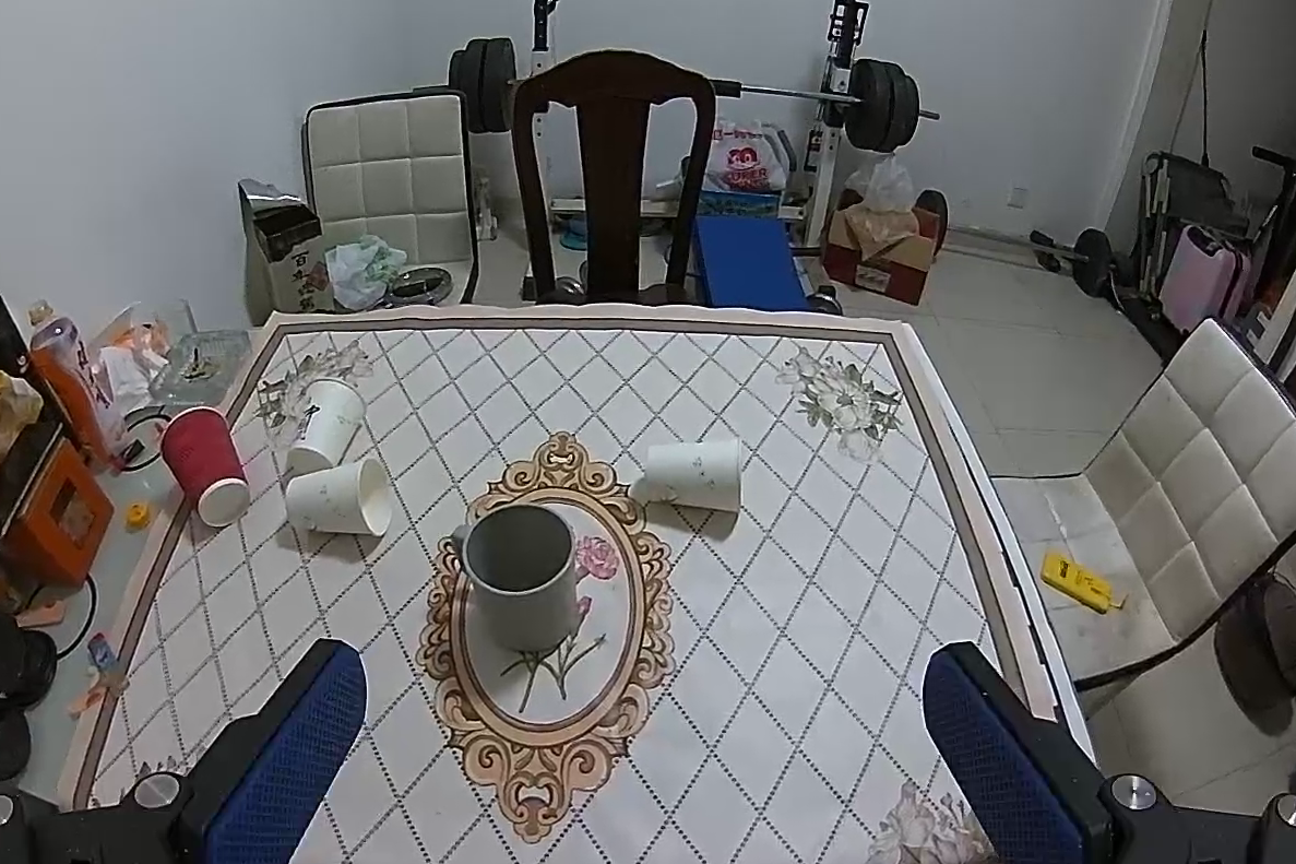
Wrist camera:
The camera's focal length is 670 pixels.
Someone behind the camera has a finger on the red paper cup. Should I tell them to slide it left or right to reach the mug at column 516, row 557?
Right.
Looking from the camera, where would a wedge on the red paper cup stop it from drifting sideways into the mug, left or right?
Right.
